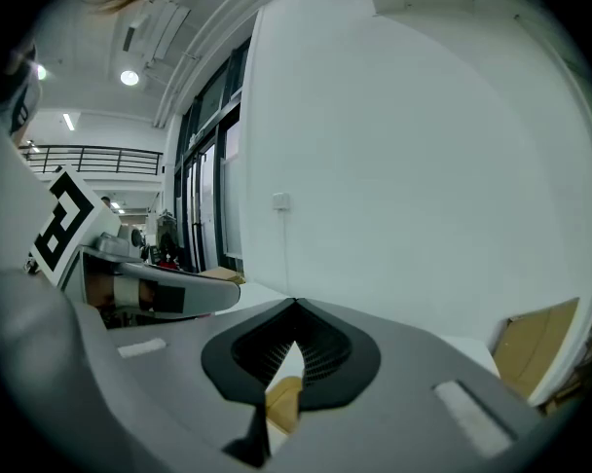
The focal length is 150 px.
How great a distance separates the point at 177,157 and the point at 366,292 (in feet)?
15.282

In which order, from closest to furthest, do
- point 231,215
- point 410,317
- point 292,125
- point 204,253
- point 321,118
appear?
point 410,317, point 321,118, point 292,125, point 231,215, point 204,253

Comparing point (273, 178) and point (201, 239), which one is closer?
point (273, 178)

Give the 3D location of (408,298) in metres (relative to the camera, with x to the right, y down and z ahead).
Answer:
(0.415, 0.235, 0.447)

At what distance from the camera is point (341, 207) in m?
0.571

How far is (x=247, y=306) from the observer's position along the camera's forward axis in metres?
0.657

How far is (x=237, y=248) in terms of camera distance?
164.8 centimetres

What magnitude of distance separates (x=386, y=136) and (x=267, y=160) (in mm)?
610

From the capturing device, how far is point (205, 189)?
6.687 feet

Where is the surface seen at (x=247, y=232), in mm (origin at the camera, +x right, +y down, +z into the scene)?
(-305, -26, 908)

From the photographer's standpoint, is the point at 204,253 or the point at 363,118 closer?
the point at 363,118

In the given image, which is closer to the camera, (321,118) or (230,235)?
(321,118)

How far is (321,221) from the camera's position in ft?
2.062

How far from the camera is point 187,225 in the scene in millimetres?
2886

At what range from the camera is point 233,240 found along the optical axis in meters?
1.675

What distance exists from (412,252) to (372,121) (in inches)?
20.38

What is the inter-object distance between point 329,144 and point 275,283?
77.6 cm

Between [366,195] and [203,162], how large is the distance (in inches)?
100.73

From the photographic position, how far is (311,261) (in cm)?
68.3

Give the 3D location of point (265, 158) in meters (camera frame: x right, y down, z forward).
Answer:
(-0.178, -0.450, 0.775)

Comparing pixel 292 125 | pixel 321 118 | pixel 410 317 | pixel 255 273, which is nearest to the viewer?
pixel 410 317

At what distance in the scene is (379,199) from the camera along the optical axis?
0.481m

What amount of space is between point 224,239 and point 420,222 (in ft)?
6.324
